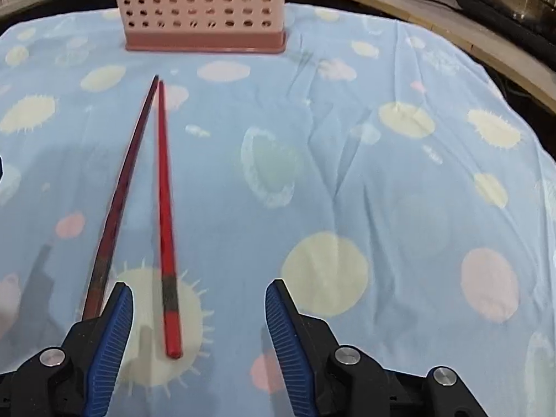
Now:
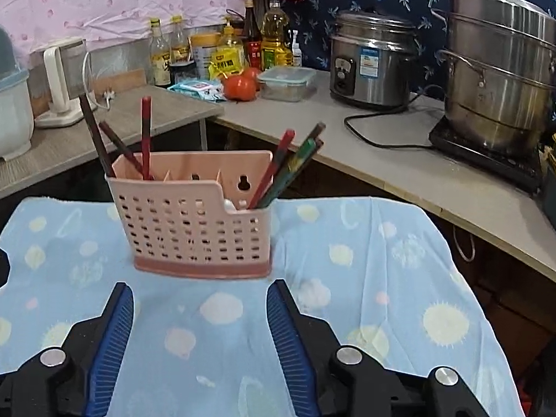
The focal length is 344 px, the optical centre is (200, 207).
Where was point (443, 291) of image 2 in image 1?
[485, 102]
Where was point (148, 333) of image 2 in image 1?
[131, 92]
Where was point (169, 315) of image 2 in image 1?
[159, 77]
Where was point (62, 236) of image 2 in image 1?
[49, 36]
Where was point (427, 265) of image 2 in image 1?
[463, 76]
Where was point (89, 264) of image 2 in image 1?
[75, 52]
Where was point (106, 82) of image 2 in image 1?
out of view
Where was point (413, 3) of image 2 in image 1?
out of view
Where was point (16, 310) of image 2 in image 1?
out of view
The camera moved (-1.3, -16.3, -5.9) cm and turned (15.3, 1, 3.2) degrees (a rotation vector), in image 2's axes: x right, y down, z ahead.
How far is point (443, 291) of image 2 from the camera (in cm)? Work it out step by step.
Same point in image 1: (485, 102)
Lens distortion: too large to triangulate
Estimated depth ≈ 34.4 cm
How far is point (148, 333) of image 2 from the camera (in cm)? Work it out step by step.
Same point in image 1: (131, 92)
Lens distortion: too large to triangulate
Estimated depth ≈ 37.1 cm
